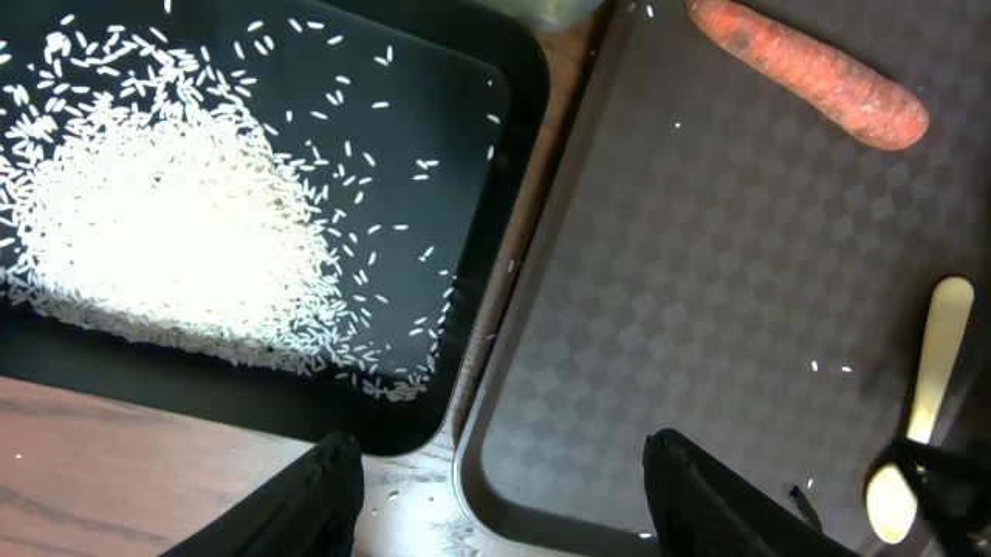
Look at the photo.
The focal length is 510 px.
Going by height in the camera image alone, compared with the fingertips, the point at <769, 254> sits higher.
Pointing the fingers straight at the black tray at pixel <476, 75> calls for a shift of 1.0 cm to the left and 5.5 cm up.
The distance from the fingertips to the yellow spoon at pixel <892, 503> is 32.7 cm.
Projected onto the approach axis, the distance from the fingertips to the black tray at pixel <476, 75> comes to 17.1 cm.
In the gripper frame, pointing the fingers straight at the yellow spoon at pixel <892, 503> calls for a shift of 23.6 cm to the right and 17.9 cm down.
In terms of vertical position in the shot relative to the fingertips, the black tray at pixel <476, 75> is further up.
